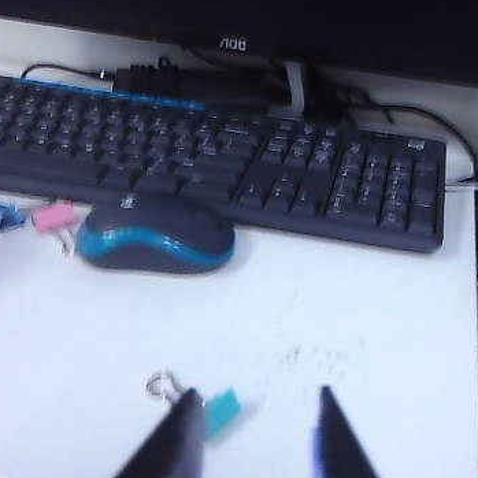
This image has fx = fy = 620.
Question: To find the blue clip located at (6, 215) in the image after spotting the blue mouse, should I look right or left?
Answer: left

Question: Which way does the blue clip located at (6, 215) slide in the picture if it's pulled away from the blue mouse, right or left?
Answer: left

